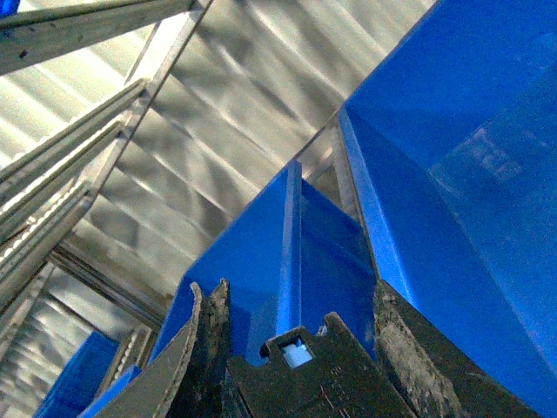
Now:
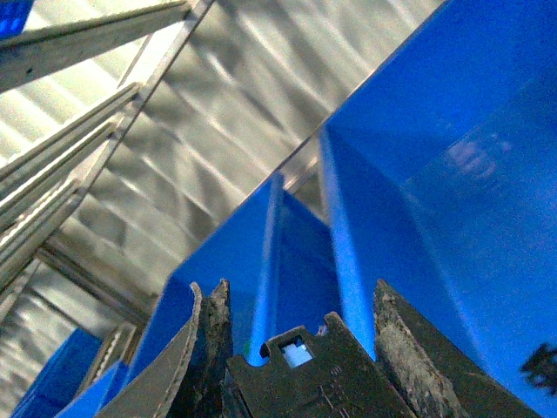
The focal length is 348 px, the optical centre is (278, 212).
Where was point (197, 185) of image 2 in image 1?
[209, 181]
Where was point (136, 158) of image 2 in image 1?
[146, 156]
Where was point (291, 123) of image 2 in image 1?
[305, 113]
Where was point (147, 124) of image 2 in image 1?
[156, 121]
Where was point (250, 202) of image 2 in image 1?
[265, 194]
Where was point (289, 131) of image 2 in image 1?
[303, 122]
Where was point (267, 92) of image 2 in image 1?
[279, 82]
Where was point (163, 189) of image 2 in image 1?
[175, 187]
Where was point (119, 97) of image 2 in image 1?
[126, 93]
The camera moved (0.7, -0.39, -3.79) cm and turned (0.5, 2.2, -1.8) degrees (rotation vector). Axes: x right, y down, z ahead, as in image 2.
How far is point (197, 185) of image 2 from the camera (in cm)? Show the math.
In image 1: (209, 181)
Lens distortion: small
Corrected for the turn = (209, 181) rotated by (-0.5, -2.2, 1.8) degrees = (196, 181)
Disparity in y = 181 − 185 = -4 px, too small to triangulate
Depth ≈ 106.8 cm
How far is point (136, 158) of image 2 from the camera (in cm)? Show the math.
In image 1: (146, 156)
Lens distortion: small
Corrected for the turn = (146, 156) rotated by (-0.5, -2.2, 1.8) degrees = (133, 154)
Disparity in y = 154 − 158 = -4 px, too small to triangulate
Depth ≈ 103.0 cm
